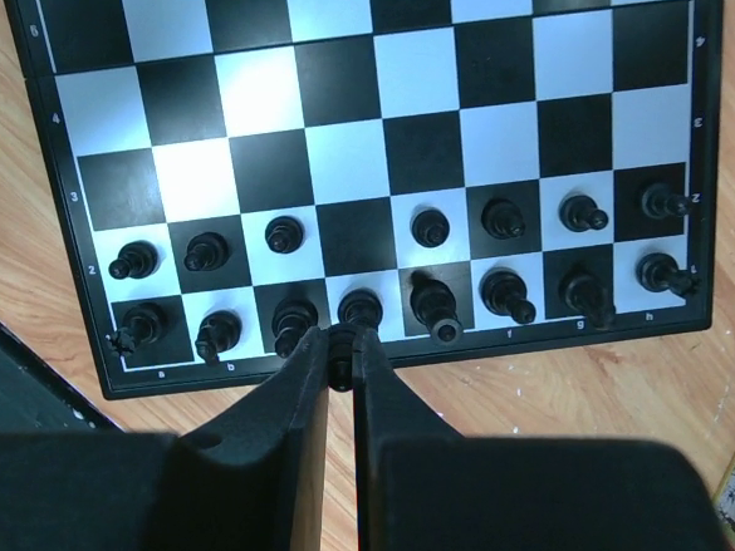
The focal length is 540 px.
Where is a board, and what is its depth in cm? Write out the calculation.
Location: (202, 172)
Edges: (52, 184), (715, 184)
Size in pixels = 715 - 52 = 663 px
True size: about 27.8 cm
Distance = focal length * true size / size in pixels = 540 * 27.8 / 663 = 22.6 cm
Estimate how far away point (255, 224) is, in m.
0.23
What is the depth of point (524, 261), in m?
0.23
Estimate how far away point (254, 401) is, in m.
0.09
